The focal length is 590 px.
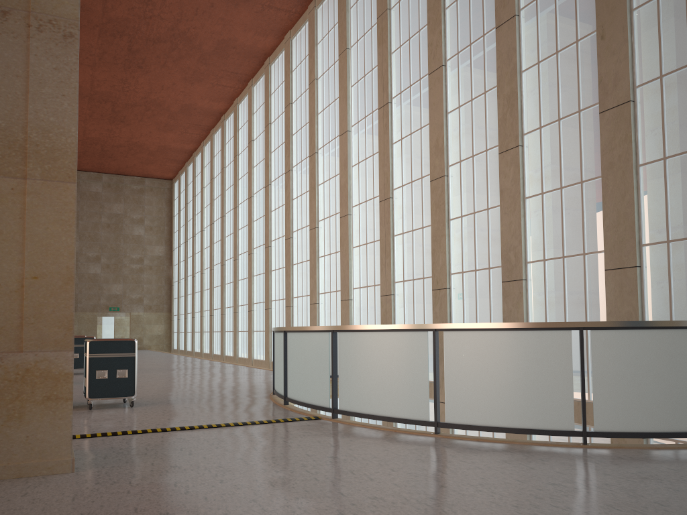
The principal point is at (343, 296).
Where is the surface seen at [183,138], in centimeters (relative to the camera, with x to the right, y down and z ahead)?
(-1293, -1276, 4796)

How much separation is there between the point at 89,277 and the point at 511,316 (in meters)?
50.7

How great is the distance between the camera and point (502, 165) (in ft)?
52.5

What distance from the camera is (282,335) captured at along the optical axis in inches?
539

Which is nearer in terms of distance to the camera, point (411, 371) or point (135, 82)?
point (411, 371)

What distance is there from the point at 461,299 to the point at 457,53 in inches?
295

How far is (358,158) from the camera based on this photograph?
940 inches

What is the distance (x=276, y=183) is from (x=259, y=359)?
10210 millimetres

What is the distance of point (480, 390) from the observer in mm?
9049

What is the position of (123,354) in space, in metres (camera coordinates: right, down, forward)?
(-4.90, 1.29, 13.25)

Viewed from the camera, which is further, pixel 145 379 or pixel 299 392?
pixel 145 379

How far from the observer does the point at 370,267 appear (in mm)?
22870

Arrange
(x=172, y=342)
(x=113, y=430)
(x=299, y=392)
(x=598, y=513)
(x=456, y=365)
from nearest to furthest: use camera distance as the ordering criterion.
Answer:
(x=598, y=513), (x=456, y=365), (x=113, y=430), (x=299, y=392), (x=172, y=342)

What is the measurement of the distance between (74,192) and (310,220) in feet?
68.1

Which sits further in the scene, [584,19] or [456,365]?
[584,19]

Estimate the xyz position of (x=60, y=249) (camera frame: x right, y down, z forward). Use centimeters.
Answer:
(-344, -57, 723)

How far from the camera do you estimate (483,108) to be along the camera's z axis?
17.0 meters

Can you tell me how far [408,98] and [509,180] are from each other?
21.4 feet

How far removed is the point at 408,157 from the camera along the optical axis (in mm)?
20525

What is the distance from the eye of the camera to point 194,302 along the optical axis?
5076 cm

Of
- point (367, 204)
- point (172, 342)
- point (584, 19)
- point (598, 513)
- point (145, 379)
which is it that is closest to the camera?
point (598, 513)

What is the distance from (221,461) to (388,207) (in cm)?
1508

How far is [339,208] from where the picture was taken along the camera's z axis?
82.3ft
